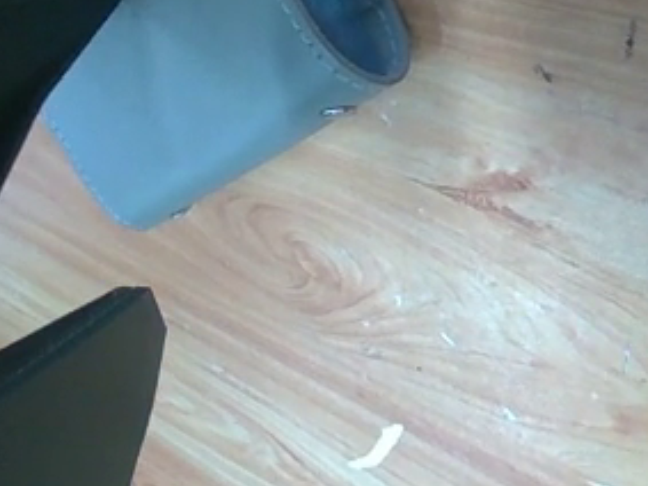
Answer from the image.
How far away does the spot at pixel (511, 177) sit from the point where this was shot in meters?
0.180
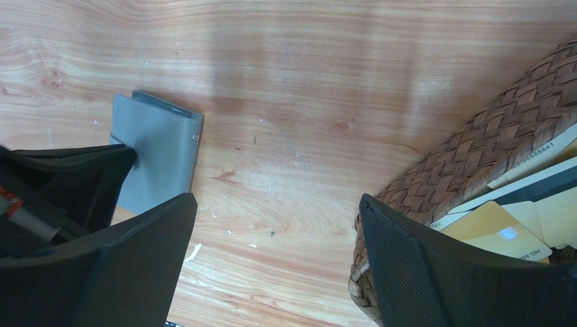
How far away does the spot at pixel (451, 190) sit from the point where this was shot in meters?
0.143
